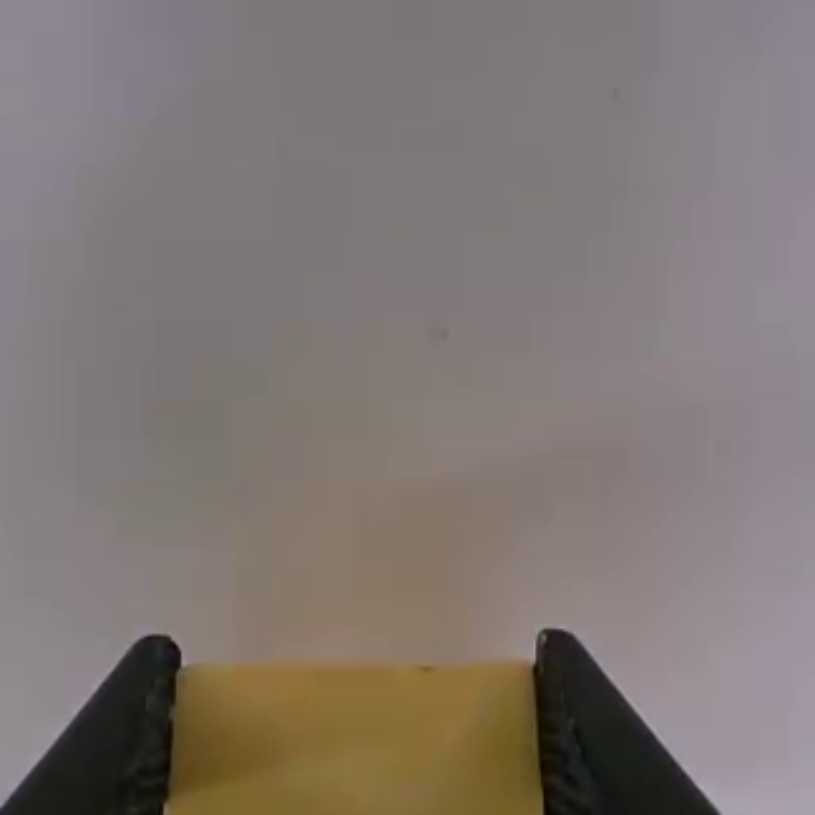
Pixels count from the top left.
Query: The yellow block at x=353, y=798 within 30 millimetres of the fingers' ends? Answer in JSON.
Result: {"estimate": true}
